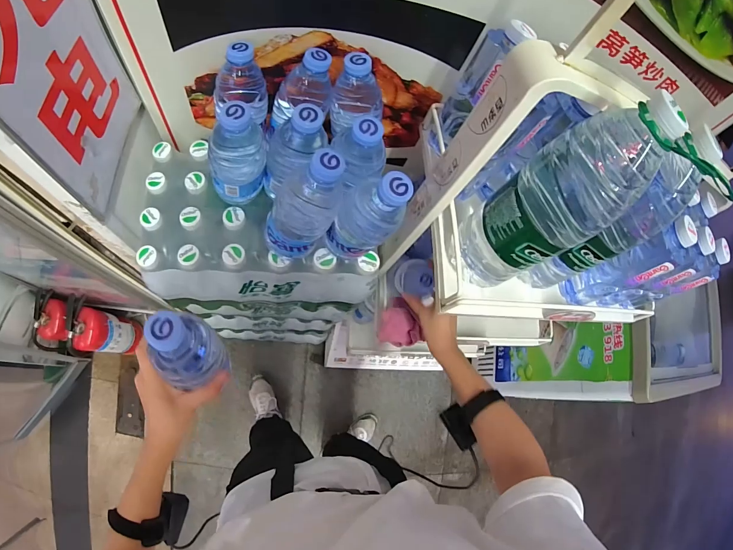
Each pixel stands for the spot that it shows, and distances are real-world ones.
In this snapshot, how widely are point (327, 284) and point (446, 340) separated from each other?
199 millimetres

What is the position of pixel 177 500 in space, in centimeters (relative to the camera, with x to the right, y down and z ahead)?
(-21.5, 27.4, 34.4)

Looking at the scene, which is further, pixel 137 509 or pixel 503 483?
pixel 503 483

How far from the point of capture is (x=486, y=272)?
18.71 inches

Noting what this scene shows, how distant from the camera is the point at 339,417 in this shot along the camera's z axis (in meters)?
1.391

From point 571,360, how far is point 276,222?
87.3cm

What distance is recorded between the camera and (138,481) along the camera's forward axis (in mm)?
291

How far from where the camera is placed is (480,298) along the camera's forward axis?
1.498 ft

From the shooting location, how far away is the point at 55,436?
105.7 centimetres

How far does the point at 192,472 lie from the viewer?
118.6 centimetres

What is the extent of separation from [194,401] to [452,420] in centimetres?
34.8

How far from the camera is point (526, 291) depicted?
0.481 metres

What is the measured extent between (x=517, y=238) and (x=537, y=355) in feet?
2.891

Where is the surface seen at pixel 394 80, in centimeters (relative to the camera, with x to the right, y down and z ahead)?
(5.0, -25.8, 45.1)

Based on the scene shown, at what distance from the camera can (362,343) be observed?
3.345 feet

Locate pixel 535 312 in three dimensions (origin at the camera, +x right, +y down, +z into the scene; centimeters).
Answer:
(24.1, 4.8, 48.3)

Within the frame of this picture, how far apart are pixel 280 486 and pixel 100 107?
1.727 ft

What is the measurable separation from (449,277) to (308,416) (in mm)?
1109

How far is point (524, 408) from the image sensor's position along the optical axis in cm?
162.6
